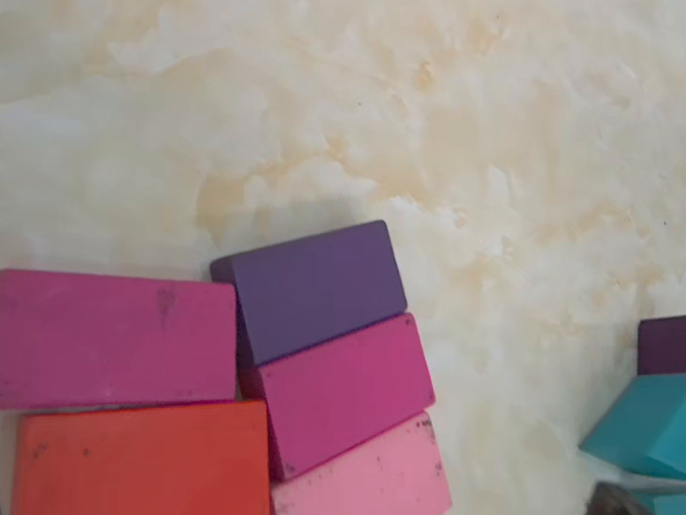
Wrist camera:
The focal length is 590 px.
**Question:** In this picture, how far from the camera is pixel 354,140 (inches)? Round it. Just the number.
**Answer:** 9

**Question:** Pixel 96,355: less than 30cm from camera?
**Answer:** yes

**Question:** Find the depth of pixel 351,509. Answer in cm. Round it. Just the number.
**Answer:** 17

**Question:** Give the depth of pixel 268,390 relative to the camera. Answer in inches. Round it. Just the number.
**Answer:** 6

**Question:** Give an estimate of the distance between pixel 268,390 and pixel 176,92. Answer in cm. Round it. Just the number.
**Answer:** 9

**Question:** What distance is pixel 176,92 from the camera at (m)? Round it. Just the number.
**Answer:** 0.18

